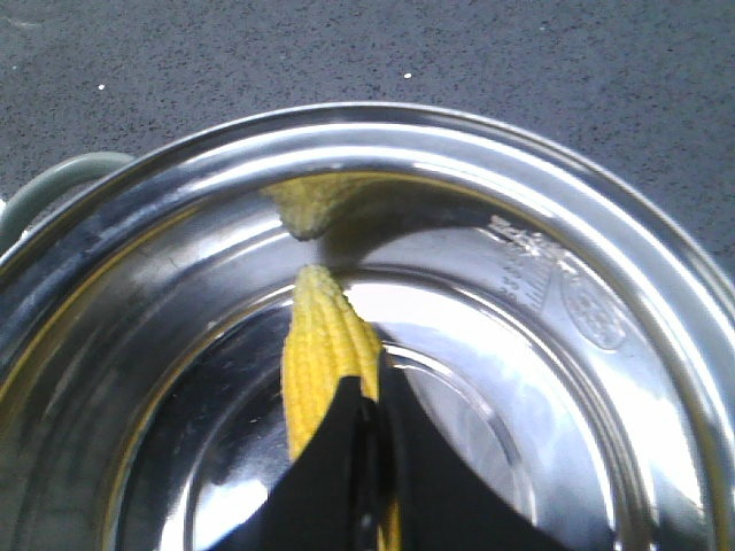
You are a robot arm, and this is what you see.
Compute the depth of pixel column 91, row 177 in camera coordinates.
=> Approximately 20.8 centimeters
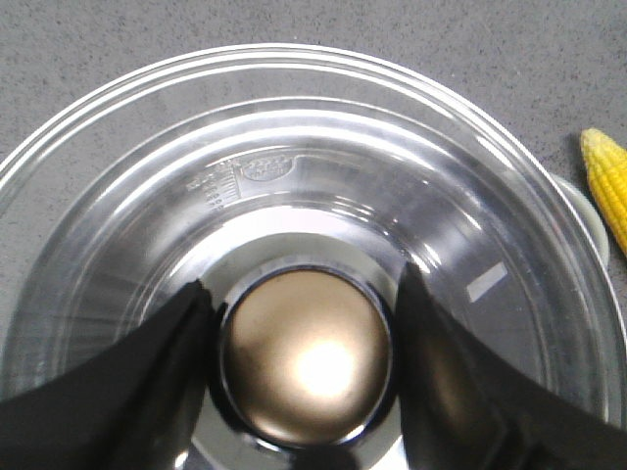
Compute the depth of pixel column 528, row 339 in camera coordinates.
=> Approximately 21.0 centimeters
